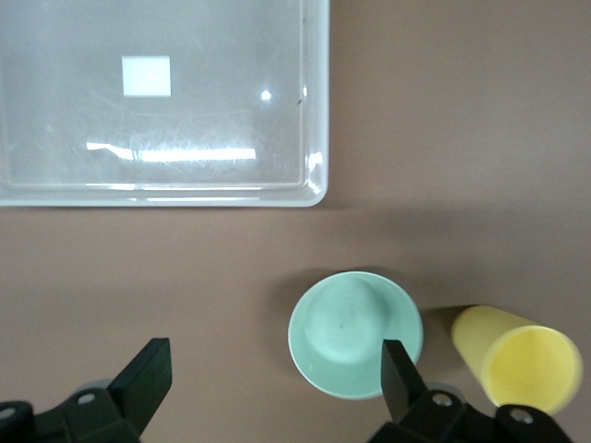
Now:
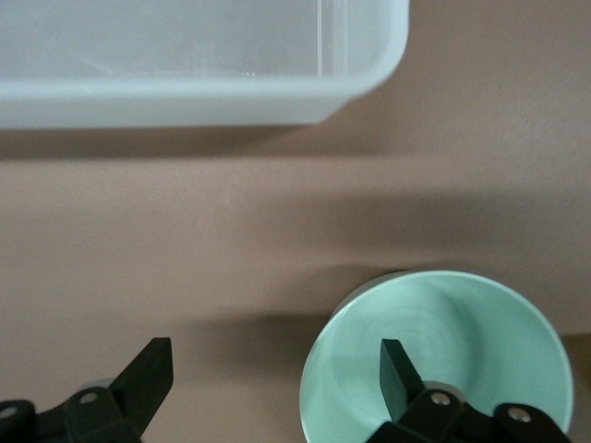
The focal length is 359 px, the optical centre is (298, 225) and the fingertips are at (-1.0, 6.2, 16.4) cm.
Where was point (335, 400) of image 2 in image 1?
[306, 338]
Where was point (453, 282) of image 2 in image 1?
[371, 278]
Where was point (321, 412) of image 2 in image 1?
[299, 344]
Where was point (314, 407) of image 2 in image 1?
[296, 341]
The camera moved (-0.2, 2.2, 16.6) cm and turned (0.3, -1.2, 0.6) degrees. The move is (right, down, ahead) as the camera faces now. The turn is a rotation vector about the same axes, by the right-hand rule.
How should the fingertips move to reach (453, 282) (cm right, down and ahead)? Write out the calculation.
Same point in image 1: (371, 278)
Lens distortion: small
With the camera's turn undone = (371, 278) rotated by (-0.3, 1.2, -0.6) degrees = (379, 279)
Shift in x = 379 - 453 = -74 px
Pixels from centre = 379 - 298 = 81 px
Depth = (focal length * move right - pixels from centre * move ahead) / shift = (359 * (-0.2) - 81 * 16.6) / (-74) = (-71.8 - 1344.6) / (-74) = -1416.4 / (-74) = 19.1 cm
Right of the camera = (x - centre x) * depth / focal length = (453 - 298) * 19.1 / 359 = 8.2 cm
Down from the camera = (y - centre y) * depth / focal length = (282 - 225) * 19.1 / 359 = 3.0 cm
Offset = (right, down, depth) - fingertips = (8.2, 3.0, 19.1) - (-1.0, 6.2, 16.4) = (9.2, -3.2, 2.7) cm
Between the fingers? no
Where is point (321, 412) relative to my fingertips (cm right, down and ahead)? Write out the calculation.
Same point in image 1: (299, 344)
Lens distortion: small
With the camera's turn undone = (299, 344) rotated by (-0.3, 1.2, -0.6) degrees = (308, 346)
Shift in y = 346 - 412 = -66 px
Pixels from centre = 346 - 225 = 121 px
Depth = (focal length * move down - pixels from centre * move ahead) / shift = (359 * 2.2 - 121 * 16.6) / (-66) = (789.8 - 2008.6) / (-66) = -1218.8 / (-66) = 18.5 cm
Right of the camera = (x - centre x) * depth / focal length = (321 - 298) * 18.5 / 359 = 1.2 cm
Down from the camera = (y - centre y) * depth / focal length = (412 - 225) * 18.5 / 359 = 9.6 cm
Offset = (right, down, depth) - fingertips = (1.2, 9.6, 18.5) - (-1.0, 6.2, 16.4) = (2.2, 3.4, 2.1) cm
Between the fingers? no
